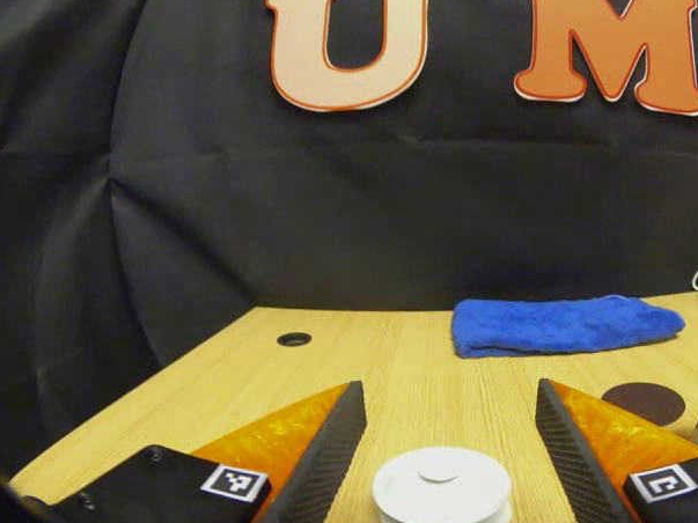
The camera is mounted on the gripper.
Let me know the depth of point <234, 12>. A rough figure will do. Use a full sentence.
The estimated depth of point <234, 12> from the camera is 0.52 m.
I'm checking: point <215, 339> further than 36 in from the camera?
No
